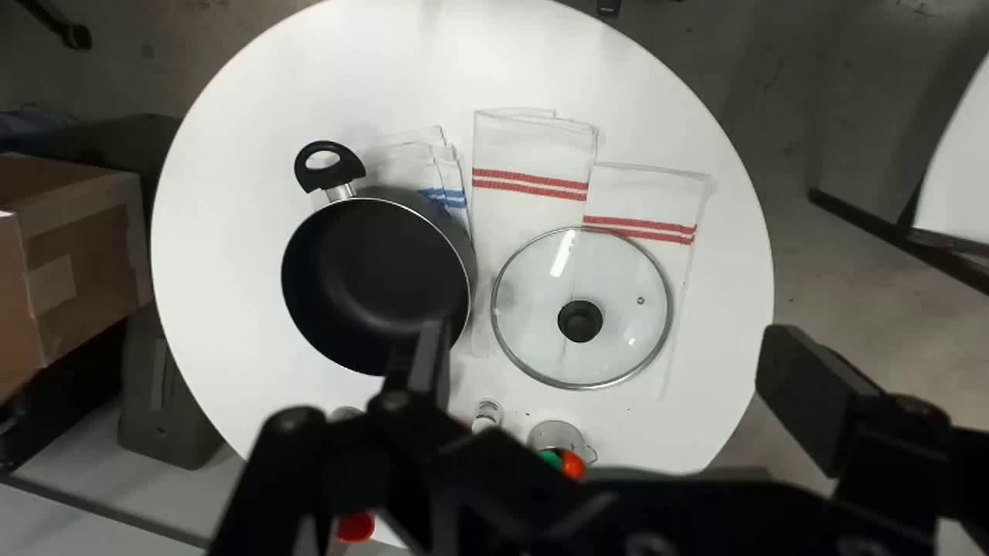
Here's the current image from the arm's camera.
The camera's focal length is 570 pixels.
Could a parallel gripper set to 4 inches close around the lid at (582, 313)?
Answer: no
